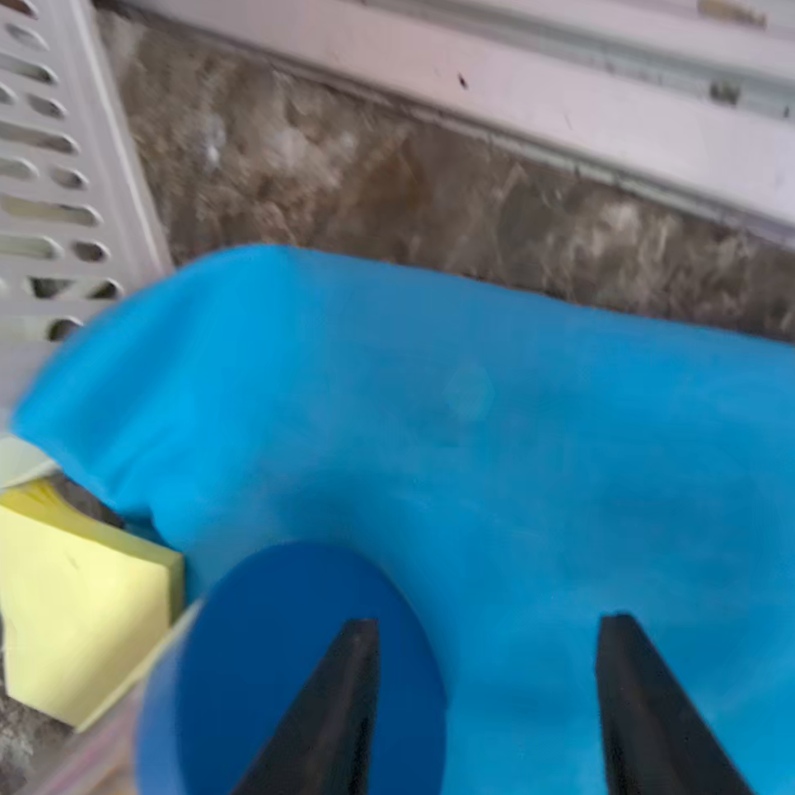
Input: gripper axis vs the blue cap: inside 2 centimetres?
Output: No.
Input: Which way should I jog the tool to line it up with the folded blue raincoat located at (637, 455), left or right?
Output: Right.
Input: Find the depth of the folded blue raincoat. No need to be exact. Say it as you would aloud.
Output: Twelve centimetres.
